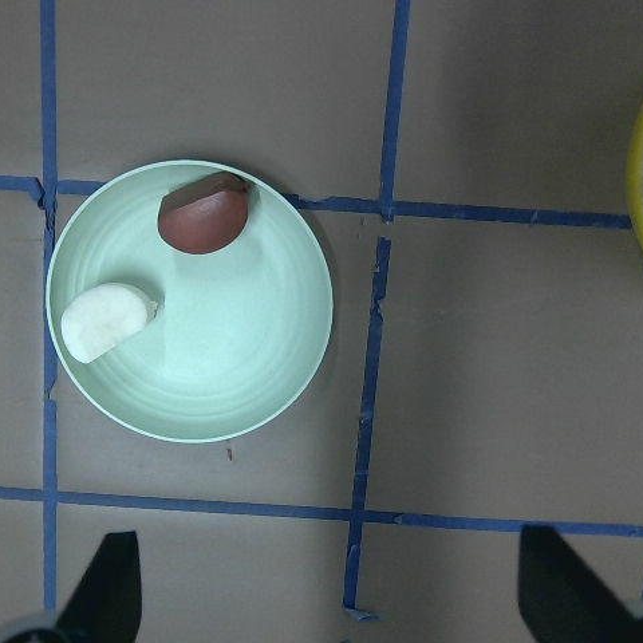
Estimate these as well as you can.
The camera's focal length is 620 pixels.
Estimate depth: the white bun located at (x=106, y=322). about 413 millimeters
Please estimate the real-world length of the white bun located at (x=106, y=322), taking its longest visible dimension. about 62 millimeters
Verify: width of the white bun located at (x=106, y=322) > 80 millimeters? no
